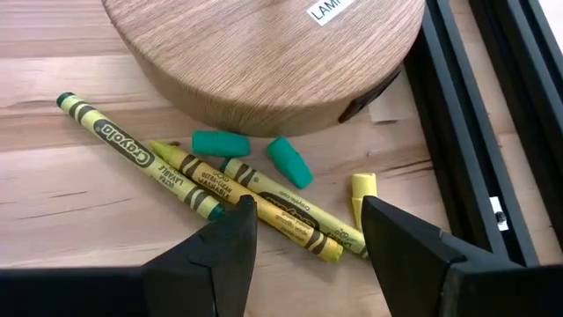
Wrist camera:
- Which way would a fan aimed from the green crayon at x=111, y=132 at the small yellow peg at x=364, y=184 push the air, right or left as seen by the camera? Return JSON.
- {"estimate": "right"}
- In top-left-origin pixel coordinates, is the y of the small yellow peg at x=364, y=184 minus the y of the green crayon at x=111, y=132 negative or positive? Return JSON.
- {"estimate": "positive"}
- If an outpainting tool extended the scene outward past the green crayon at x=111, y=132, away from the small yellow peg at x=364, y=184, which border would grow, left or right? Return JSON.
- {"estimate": "left"}
